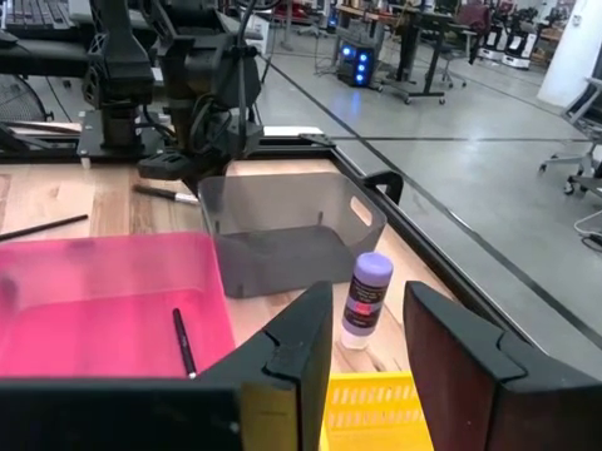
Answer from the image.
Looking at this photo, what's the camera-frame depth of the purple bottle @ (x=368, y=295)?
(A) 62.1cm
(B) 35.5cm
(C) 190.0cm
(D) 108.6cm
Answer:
(B)
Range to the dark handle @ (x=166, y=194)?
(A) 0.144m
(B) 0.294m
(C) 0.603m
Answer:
(C)
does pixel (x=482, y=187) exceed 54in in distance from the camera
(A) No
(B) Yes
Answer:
(B)
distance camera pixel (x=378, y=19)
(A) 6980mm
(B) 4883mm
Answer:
(B)
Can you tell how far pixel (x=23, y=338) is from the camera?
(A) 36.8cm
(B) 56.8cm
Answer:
(A)
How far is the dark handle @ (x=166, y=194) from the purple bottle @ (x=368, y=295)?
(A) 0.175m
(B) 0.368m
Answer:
(B)
